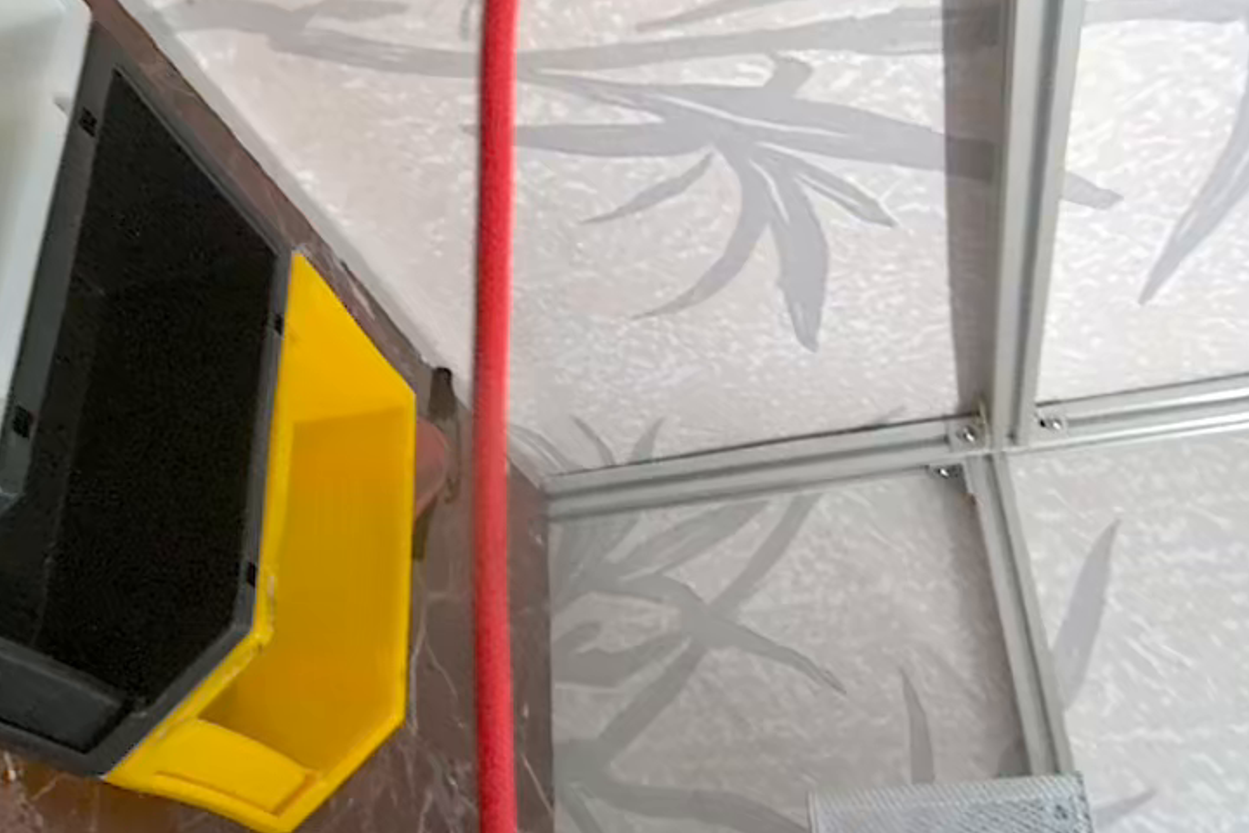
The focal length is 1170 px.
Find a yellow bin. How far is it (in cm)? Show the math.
Pixel: (299, 705)
Edge pixels: (229, 818), (392, 369)
Span in the image = √((392 - 229)² + (818 - 369)²) = 478 px
True span ≈ 18.5 cm
Depth = focal length × true span / span in the image = 1170 × 18.5 / 478 = 45.3 cm
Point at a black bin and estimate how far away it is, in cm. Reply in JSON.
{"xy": [150, 285], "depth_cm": 44.7}
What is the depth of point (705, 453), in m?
1.039
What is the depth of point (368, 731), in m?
0.475
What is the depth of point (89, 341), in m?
0.440
